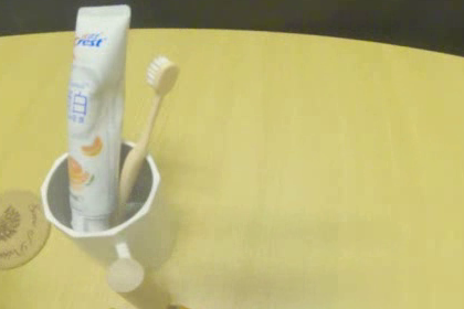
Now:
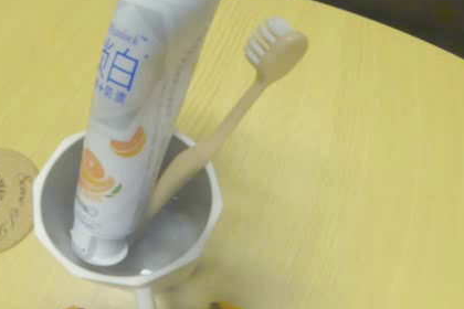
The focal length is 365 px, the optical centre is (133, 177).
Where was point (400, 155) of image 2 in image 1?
[325, 131]
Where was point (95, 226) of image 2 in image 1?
[84, 210]
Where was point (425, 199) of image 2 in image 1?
[355, 159]
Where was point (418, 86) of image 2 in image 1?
[334, 75]
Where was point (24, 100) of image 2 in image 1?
[24, 153]
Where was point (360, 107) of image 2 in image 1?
[285, 104]
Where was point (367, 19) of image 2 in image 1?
[284, 33]
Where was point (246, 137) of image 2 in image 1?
[196, 147]
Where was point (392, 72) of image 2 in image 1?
[310, 70]
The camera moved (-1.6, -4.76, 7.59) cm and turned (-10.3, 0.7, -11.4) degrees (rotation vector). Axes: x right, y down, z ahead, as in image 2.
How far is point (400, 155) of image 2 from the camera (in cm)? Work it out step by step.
In image 1: (325, 131)
Lens distortion: too large to triangulate
Depth by eye ~ 22.7 cm
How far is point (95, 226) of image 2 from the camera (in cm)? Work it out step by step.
In image 1: (84, 210)
Lens distortion: too large to triangulate
Depth by eye ~ 14.3 cm
